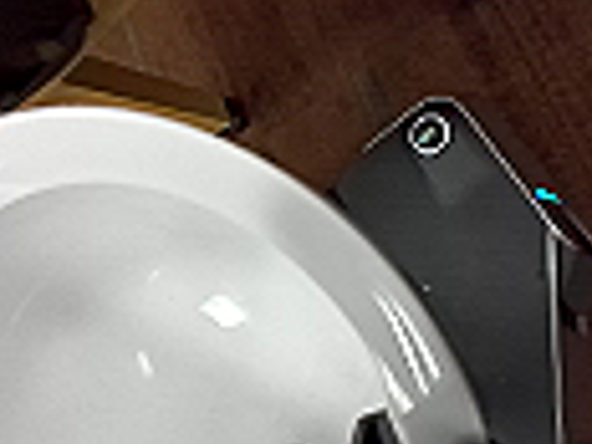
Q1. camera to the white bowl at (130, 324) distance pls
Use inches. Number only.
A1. 6.6

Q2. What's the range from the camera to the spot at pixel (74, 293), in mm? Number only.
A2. 172

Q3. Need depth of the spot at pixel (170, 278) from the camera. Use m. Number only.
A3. 0.167

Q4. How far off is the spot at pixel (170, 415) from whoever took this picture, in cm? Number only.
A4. 16.3

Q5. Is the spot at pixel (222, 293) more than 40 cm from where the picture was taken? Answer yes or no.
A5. no

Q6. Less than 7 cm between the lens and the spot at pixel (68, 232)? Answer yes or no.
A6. no

